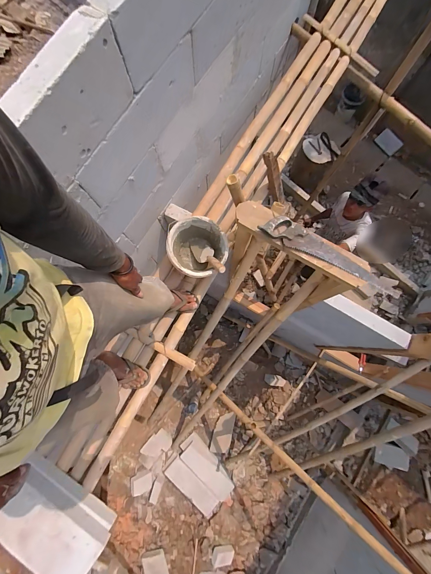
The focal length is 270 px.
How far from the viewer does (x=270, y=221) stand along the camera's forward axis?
0.985 metres

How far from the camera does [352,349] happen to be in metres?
1.938

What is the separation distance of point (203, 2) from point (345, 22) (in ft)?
4.681

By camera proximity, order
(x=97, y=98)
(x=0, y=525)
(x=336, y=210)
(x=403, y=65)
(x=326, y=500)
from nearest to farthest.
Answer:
(x=97, y=98)
(x=0, y=525)
(x=403, y=65)
(x=326, y=500)
(x=336, y=210)

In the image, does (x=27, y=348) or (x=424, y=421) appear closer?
(x=27, y=348)

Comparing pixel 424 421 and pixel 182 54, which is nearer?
pixel 182 54

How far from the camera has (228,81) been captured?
1.318 m

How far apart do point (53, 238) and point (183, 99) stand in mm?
955

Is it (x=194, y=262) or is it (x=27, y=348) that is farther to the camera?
(x=194, y=262)

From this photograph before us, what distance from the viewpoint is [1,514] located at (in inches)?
39.80

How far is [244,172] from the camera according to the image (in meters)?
1.432

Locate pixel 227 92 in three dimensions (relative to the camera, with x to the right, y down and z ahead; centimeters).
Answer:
(6.1, -100.7, 137.0)

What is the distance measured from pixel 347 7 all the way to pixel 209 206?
1588 millimetres

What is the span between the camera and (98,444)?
119.6cm

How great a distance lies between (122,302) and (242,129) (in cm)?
173.5

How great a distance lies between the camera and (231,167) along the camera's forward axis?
1366mm

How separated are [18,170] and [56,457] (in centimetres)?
139.1

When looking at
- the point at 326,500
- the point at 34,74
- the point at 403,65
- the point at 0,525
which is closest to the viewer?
the point at 34,74

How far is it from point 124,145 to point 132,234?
0.457 m

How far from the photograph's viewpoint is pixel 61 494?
107.4cm

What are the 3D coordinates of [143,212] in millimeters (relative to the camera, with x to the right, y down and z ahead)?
(-336, -348, 1232)

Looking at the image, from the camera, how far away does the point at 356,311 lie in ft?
4.404

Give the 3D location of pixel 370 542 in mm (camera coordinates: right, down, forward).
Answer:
(886, 1462, 1519)
